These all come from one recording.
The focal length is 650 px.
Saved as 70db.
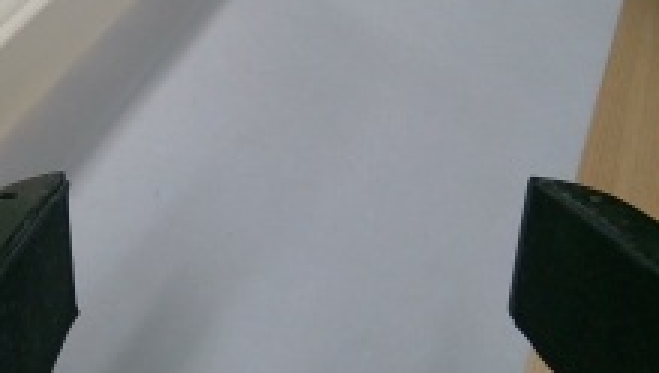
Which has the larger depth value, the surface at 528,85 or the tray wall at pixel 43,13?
the surface at 528,85
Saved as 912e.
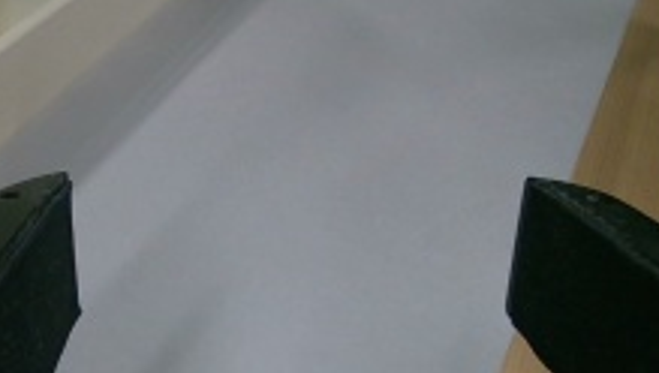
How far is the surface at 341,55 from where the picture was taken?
25.7 centimetres
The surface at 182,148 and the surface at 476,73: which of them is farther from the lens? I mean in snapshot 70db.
the surface at 476,73
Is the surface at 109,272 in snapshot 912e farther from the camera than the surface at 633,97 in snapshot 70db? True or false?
false
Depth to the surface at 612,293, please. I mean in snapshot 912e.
8.7 centimetres
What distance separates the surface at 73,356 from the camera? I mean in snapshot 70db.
14.3 centimetres
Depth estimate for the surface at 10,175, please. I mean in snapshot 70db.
16.0 centimetres
